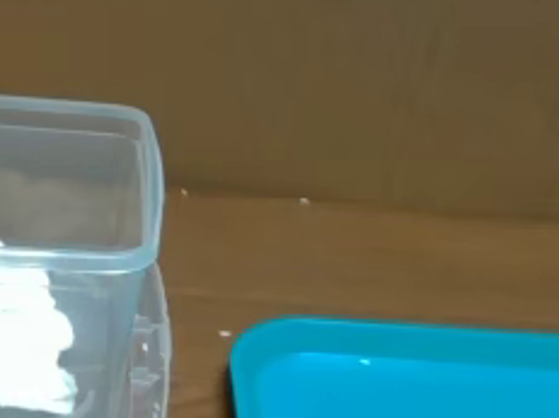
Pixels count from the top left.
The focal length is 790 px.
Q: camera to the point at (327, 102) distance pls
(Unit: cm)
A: 61.3 cm
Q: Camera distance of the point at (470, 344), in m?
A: 0.454 m
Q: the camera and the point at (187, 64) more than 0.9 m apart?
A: no
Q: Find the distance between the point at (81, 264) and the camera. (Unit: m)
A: 0.282 m
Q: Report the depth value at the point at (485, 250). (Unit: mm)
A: 608 mm
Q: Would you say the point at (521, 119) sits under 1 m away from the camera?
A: yes
